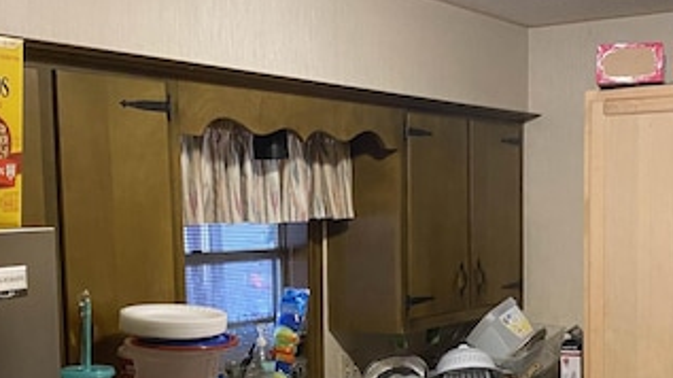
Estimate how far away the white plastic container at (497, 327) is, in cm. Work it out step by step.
Edge pixels: (516, 300), (471, 346)
Actual size ≈ 24.1 cm
Apparent size = √((516 − 471)² + (346 − 300)²) = 64 px
Focal length ≈ 1020 px
Depth = focal length × actual size ÷ apparent size = 1020 × 24.1 ÷ 64 = 384.1 cm
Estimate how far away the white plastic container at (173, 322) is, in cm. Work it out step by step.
Edge pixels: (118, 322), (227, 322)
Actual size ≈ 23.5 cm
Apparent size = 227 − 118 = 109 px
Depth = focal length × actual size ÷ apparent size = 1020 × 23.5 ÷ 109 = 219.9 cm
